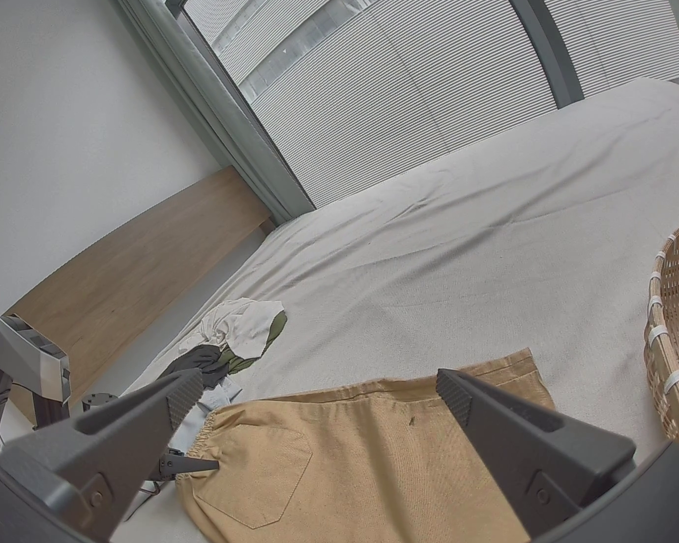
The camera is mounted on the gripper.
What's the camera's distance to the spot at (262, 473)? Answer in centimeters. 23.8 cm.
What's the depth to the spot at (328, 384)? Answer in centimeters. 35.5 cm.
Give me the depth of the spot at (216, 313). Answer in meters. 0.639 m.
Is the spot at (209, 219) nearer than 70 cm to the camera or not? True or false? False.
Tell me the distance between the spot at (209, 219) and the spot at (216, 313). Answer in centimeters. 70.4 cm.
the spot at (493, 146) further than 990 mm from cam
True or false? False.
